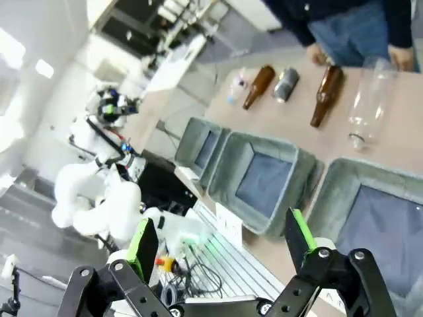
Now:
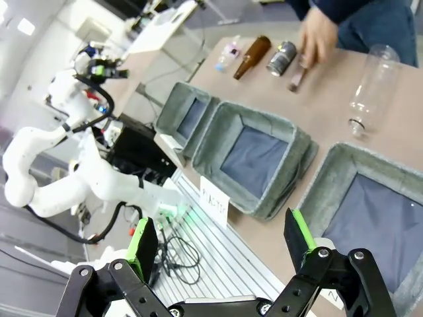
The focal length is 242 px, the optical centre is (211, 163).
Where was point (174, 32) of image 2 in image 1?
[187, 68]
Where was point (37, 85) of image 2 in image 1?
[59, 125]
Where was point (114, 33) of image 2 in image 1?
[131, 72]
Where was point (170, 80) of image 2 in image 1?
[186, 115]
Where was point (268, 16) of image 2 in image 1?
[277, 43]
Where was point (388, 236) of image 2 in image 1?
[396, 242]
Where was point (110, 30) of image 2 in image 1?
[127, 69]
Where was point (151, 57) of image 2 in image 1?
[167, 94]
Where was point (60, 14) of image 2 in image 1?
[77, 56]
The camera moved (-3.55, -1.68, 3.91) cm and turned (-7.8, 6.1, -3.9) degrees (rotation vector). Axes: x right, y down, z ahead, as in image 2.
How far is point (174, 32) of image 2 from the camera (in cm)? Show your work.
Same point in image 1: (187, 68)
Lens distortion: too large to triangulate
Estimated depth ≈ 178.0 cm
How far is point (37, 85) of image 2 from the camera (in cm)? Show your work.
Same point in image 1: (59, 125)
Lens distortion: too large to triangulate
Estimated depth ≈ 418.6 cm
